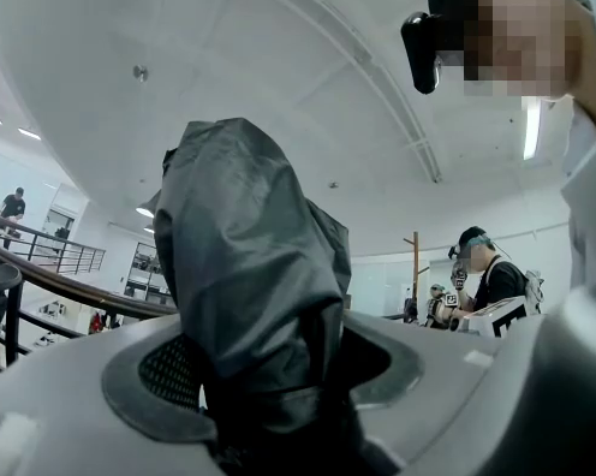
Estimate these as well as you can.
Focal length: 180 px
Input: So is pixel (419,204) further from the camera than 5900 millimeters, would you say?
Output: No
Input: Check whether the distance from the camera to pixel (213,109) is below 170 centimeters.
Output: No
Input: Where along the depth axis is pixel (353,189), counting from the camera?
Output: Close to 437.2 centimeters.
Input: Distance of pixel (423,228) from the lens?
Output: 351.1 centimeters.
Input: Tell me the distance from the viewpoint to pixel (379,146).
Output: It's about 292.6 centimeters away.
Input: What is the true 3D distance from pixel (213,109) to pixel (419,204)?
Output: Looks like 448.7 centimeters.
